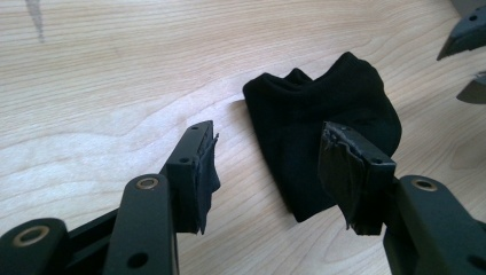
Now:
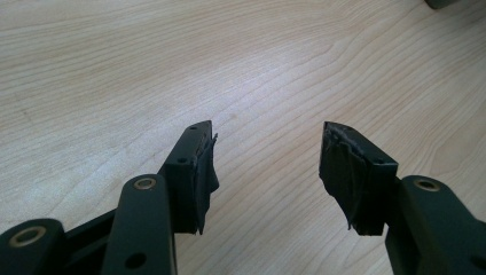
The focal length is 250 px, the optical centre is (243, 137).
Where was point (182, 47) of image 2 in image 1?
[244, 20]
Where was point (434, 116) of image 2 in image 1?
[458, 117]
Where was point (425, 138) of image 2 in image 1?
[448, 134]
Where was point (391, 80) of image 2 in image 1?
[420, 79]
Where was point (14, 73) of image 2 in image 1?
[111, 19]
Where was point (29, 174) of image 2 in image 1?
[115, 99]
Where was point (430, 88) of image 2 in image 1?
[456, 92]
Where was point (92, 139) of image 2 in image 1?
[165, 81]
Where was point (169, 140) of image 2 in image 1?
[226, 93]
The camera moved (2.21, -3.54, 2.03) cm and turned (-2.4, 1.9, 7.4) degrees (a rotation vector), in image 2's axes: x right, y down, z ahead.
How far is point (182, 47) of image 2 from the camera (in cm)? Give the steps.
Same point in image 1: (244, 20)
Lens distortion: small
Corrected for the turn = (244, 20) rotated by (2.4, -1.9, -7.4) degrees = (220, 8)
Shift in y = 8 − 47 = -39 px
Pixels from centre = 8 − 137 = -129 px
Depth = (focal length × move down − pixels from centre × move ahead) / shift = (250 × (-3.54) − (-129) × 2.03) / (-39) = (-885 − (-261.87)) / (-39) = -623.13 / (-39) = 16.0 cm
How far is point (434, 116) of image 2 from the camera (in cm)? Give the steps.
Same point in image 1: (458, 117)
Lens distortion: small
Corrected for the turn = (458, 117) rotated by (2.4, -1.9, -7.4) degrees = (440, 81)
Shift in y = 81 − 116 = -35 px
Pixels from centre = 81 − 137 = -56 px
Depth = (focal length × move down − pixels from centre × move ahead) / shift = (250 × (-3.54) − (-56) × 2.03) / (-35) = (-885 − (-113.68)) / (-35) = -771.32 / (-35) = 22.0 cm
